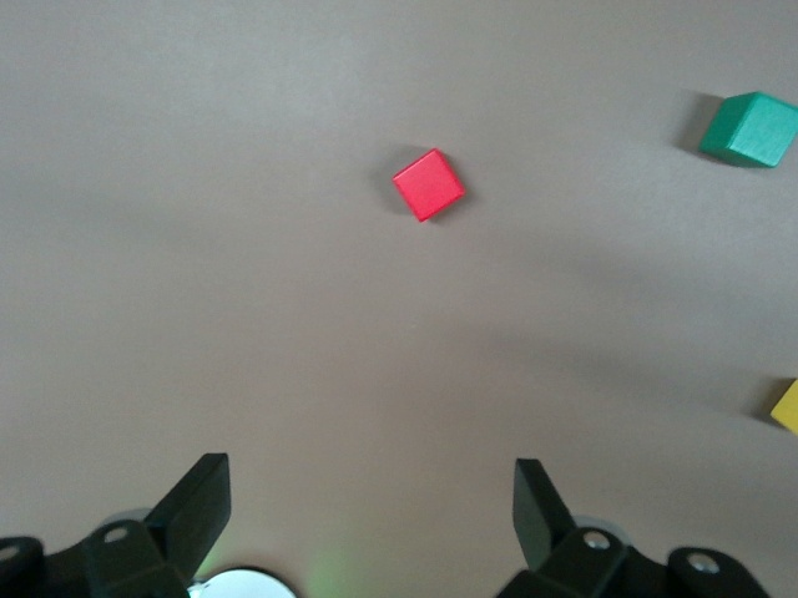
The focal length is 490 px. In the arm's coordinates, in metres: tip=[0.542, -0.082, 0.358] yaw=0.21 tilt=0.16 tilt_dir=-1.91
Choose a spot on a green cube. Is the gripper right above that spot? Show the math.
Green cube: pixel (752, 130)
Where the gripper would land: (422, 285)
Gap right in the picture ~ 0.286 m
Gap up in the picture ~ 0.146 m
Picture right, in the arm's axes = (cos(yaw), sin(yaw)) = (cos(0.21), sin(0.21)) = (0.978, 0.208)
Picture up, in the arm's axes = (-sin(yaw), cos(yaw)) = (-0.208, 0.978)
Move = gap right * picture right + gap up * picture up = 0.286 * (0.978, 0.208) + 0.146 * (-0.208, 0.978) = (0.249, 0.202) m
New position = tip + move = (0.542, -0.082) + (0.249, 0.202) = (0.791, 0.120) m
Distance to move = sqrt(0.249**2 + 0.202**2) = 0.321 m
Lined up (within 0.02 m)? 0.321 >= 0.02, so no
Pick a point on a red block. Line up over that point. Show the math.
Red block: pixel (428, 183)
Where the gripper would land: (422, 285)
Gap right in the picture ~ 0.008 m
Gap up in the picture ~ 0.105 m
Picture right, in the arm's axes = (cos(yaw), sin(yaw)) = (cos(0.21), sin(0.21)) = (0.978, 0.208)
Picture up, in the arm's axes = (-sin(yaw), cos(yaw)) = (-0.208, 0.978)
Move = gap right * picture right + gap up * picture up = 0.008 * (0.978, 0.208) + 0.105 * (-0.208, 0.978) = (-0.014, 0.104) m
New position = tip + move = (0.542, -0.082) + (-0.014, 0.104) = (0.528, 0.022) m
Distance to move = sqrt((-0.014)**2 + 0.104**2) = 0.105 m
Lined up to begin with (within 0.02 m)? 0.105 >= 0.02, so no
